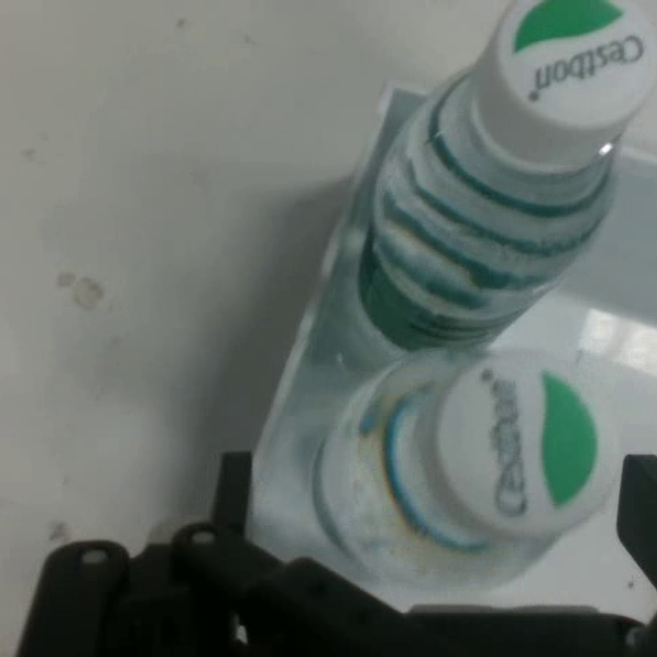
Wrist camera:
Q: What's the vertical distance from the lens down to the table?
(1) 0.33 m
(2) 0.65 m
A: 1
